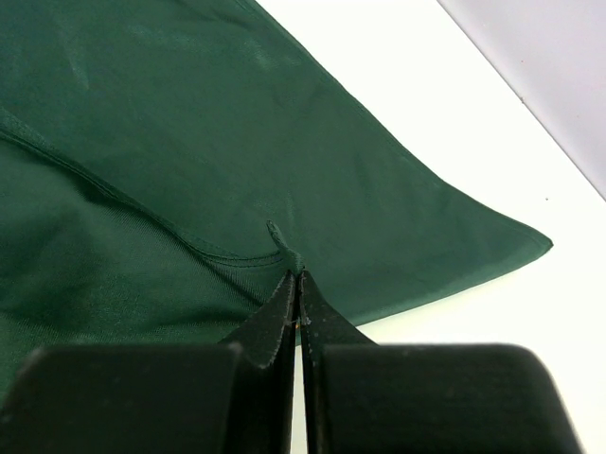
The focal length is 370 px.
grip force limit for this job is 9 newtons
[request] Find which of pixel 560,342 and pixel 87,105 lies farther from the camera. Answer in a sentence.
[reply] That would be pixel 560,342.
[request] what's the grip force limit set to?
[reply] 9 newtons
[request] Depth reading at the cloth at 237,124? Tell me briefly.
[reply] About 22.3 centimeters.
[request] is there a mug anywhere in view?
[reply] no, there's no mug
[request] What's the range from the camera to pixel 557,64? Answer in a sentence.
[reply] The depth is 36.7 centimeters.
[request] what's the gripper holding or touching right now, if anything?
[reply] it's pinching a bit of dark green fabric between its fingertips.
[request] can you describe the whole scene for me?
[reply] a dark green piece of fabric is spread over a bright white surface, with a folded edge running across it. a black gripper reaches in from the bottom with its tips at the fabric. there's a pale greyish area in the top right corner.
